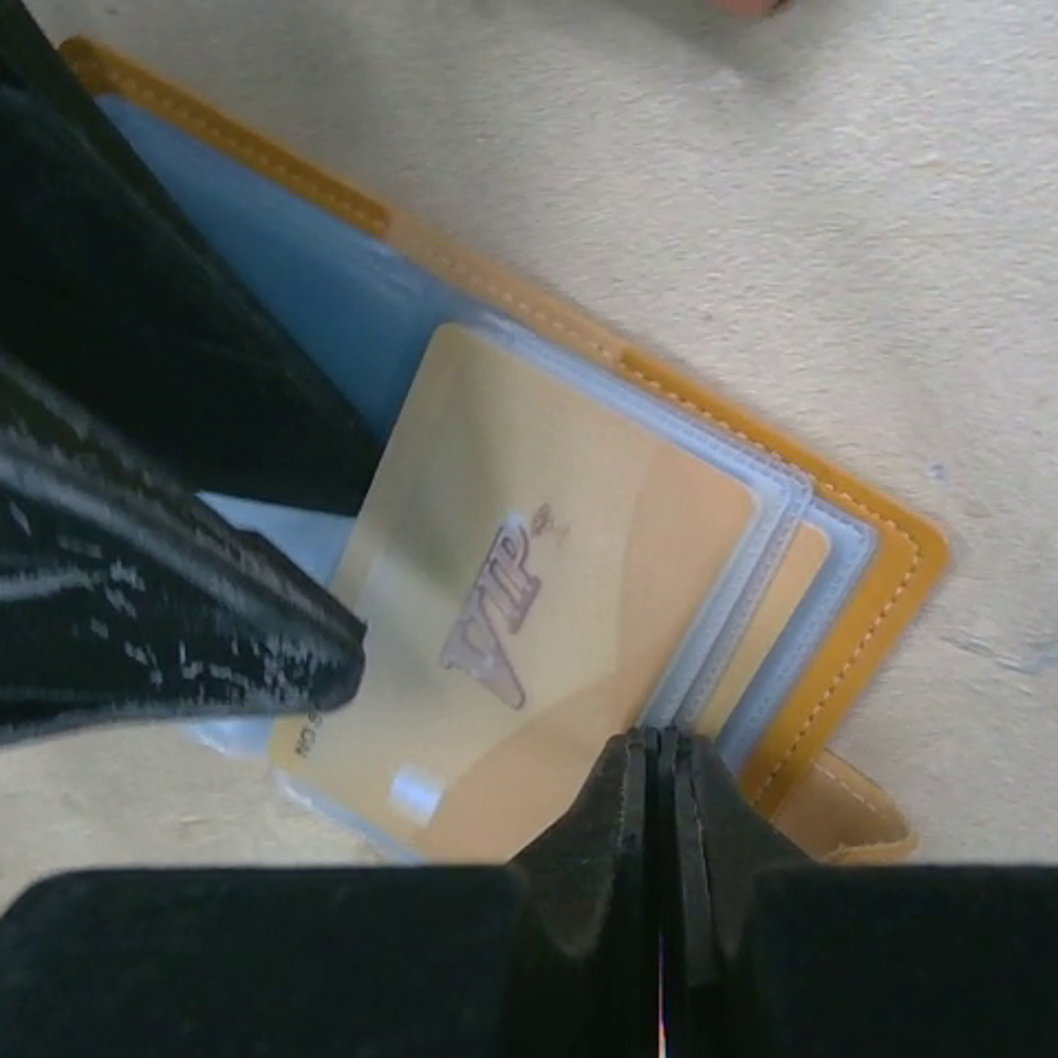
Planning a pinch grasp on the gold card near (545, 538): how wide is it, in centimeters? Round it. Answer in JSON.
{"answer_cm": 5}
Based on this photo, what's the distance between the gold card near (545, 538) and the card holder near (836, 814), in centimeters? Round it. Answer in JSON.
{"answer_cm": 7}
